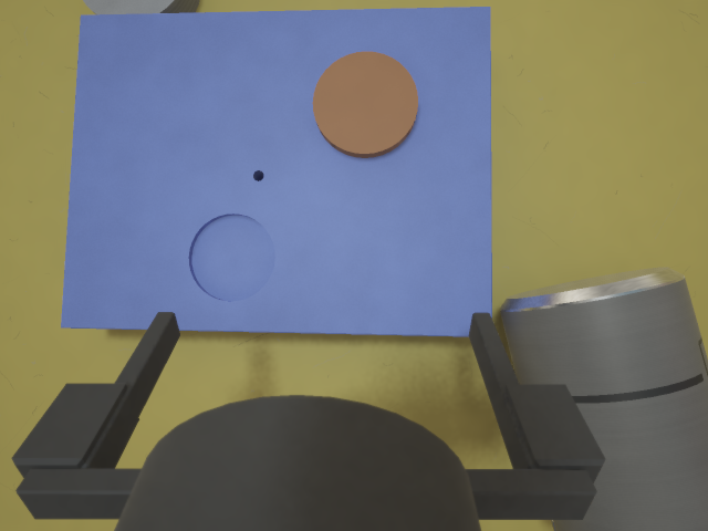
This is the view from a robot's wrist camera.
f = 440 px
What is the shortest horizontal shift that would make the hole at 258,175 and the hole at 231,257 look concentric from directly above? Around 0.041 meters
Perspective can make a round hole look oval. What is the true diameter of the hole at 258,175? Around 0.005 meters
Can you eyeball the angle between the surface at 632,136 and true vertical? Around 90°
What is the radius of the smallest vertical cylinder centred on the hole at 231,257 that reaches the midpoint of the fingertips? Around 0.058 meters
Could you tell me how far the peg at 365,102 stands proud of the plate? Around 0.006 meters
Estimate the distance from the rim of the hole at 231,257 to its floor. Around 0.003 meters
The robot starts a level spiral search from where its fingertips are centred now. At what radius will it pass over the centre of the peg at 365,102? Around 0.100 meters
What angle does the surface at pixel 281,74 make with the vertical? Around 90°
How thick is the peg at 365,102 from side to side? Around 0.049 meters
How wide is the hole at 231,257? Around 0.042 meters
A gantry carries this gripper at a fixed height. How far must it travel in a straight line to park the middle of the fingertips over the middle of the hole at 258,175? Around 0.077 meters
